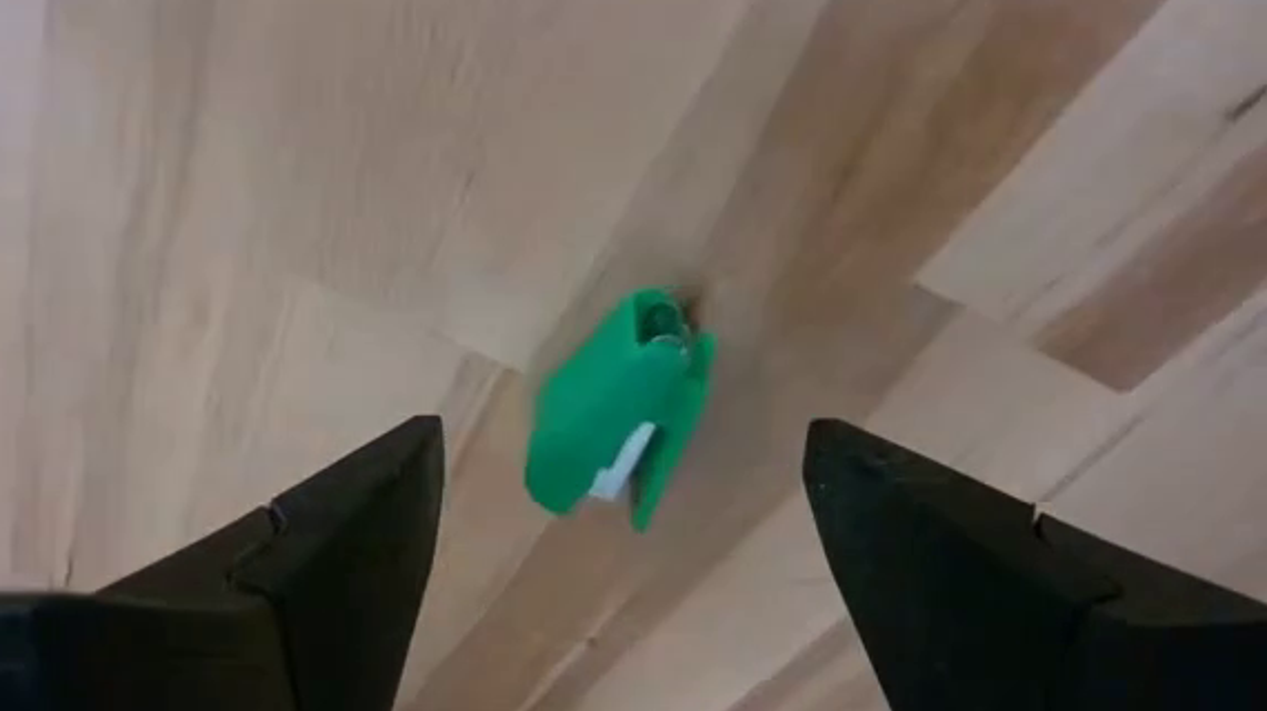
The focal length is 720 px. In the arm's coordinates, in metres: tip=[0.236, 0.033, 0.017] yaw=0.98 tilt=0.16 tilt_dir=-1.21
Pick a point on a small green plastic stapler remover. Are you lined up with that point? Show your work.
Small green plastic stapler remover: at (619, 412)
Going straight down, the gripper lands at: (629, 446)
Offset right in the image ≈ -0.002 m
Offset up in the image ≈ 0.007 m
Image right, in the arm's axes = (cos(yaw), sin(yaw)) = (cos(0.98), sin(0.98)) = (0.557, 0.830)
Image up, in the arm's axes = (-sin(yaw), cos(yaw)) = (-0.830, 0.557)
Move = offset right × image right + offset up × image up = -0.002 × (0.557, 0.830) + 0.007 × (-0.830, 0.557) = (-0.007, 0.002) m
New position = tip + move = (0.236, 0.033) + (-0.007, 0.002) = (0.229, 0.035) m
Length of the move = √((-0.007)² + 0.002²) = 0.007 m
Lined up (within 0.02 m)? 0.007 < 0.02, so yes
